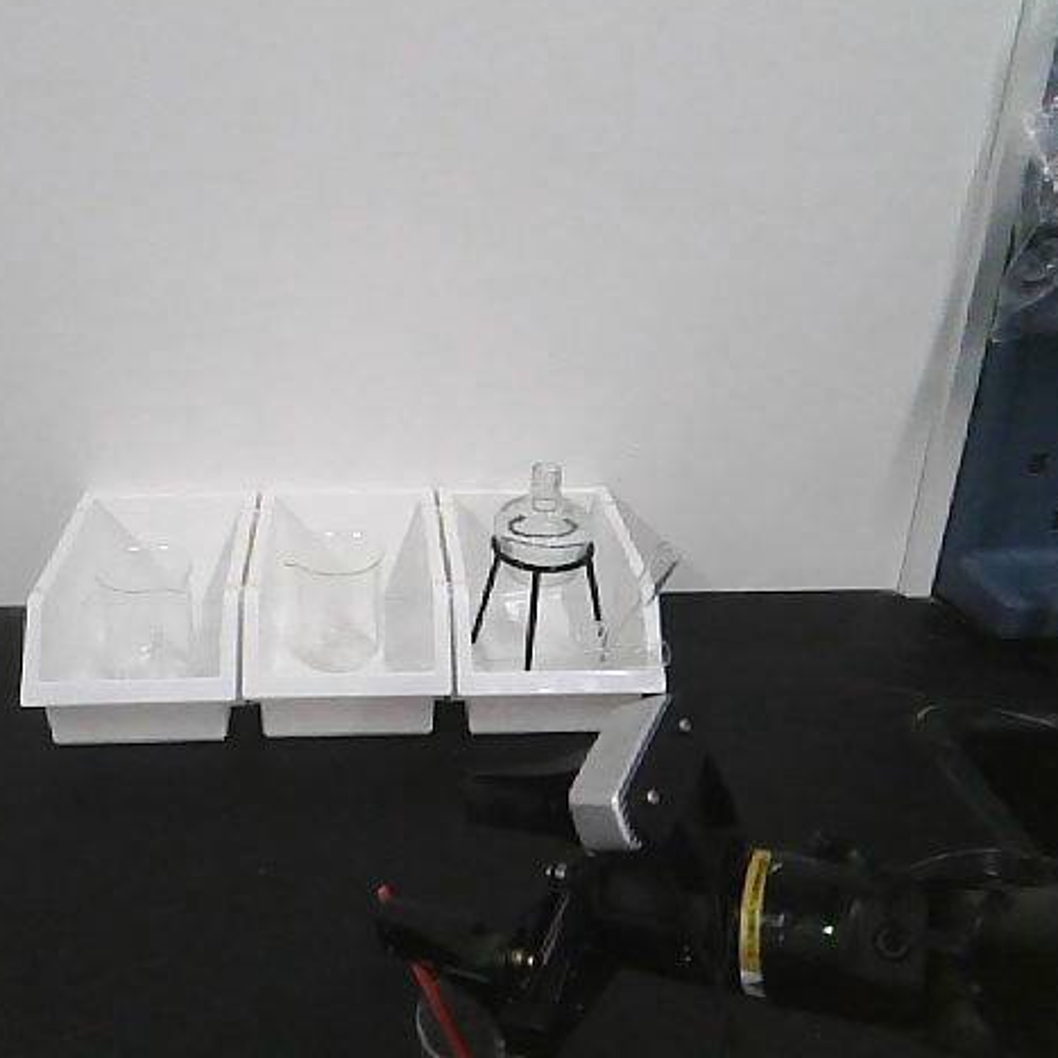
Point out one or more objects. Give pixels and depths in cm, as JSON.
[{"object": "black wire tripod stand", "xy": [533, 592], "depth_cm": 101.8}, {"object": "round glass flask", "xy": [547, 526], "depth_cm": 89.4}, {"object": "small glass tube", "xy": [649, 594], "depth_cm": 83.7}, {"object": "blue plastic rack", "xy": [1034, 547], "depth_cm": 102.0}]
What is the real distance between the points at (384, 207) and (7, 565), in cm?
47.1
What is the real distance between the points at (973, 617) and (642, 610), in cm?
35.9
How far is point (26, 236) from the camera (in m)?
0.905
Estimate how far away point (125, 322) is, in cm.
92.8
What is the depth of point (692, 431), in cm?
99.1
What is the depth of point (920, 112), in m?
0.891
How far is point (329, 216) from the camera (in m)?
0.904
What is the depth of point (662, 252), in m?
0.925
